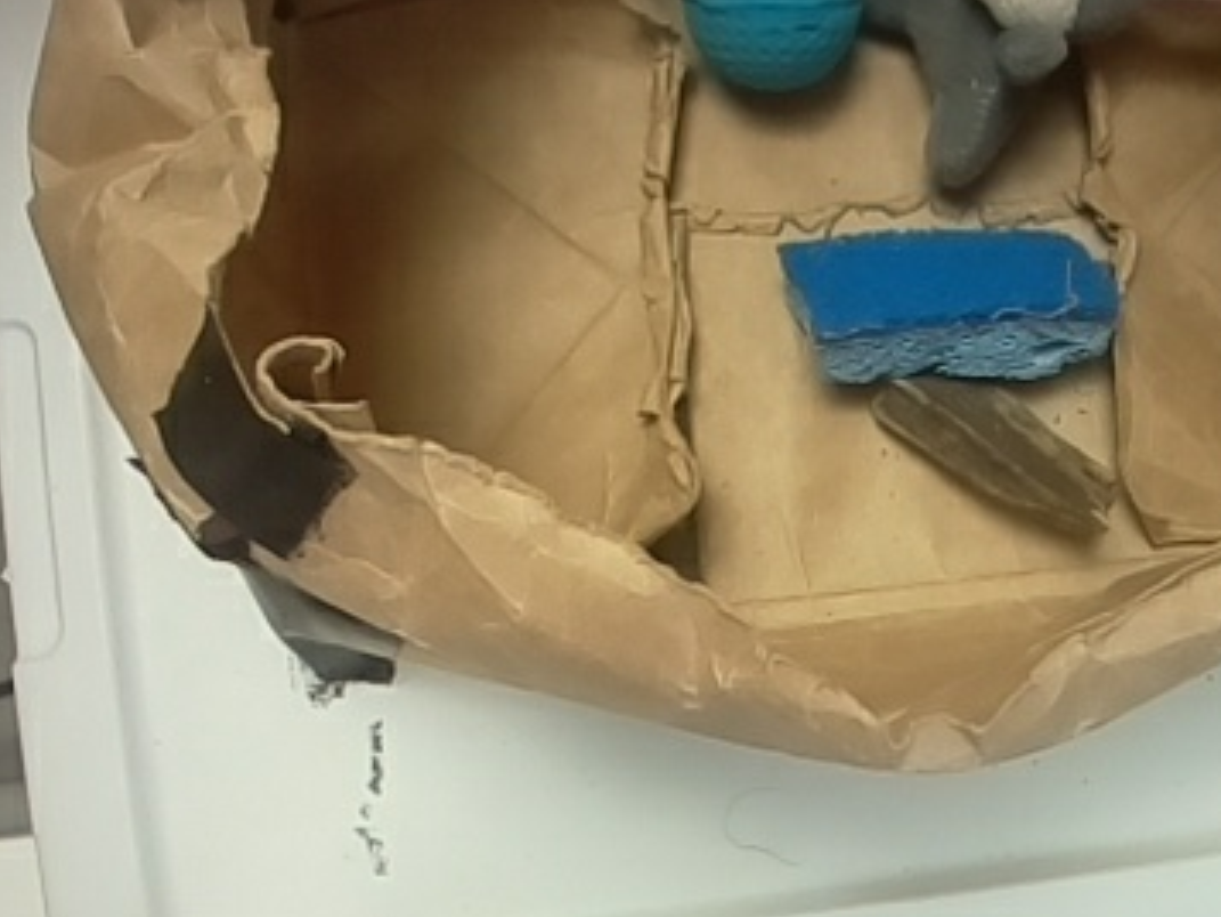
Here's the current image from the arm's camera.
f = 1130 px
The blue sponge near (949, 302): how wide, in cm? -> 3.2 centimetres
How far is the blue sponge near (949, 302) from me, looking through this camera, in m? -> 0.243 metres
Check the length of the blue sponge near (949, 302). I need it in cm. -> 7.0 centimetres
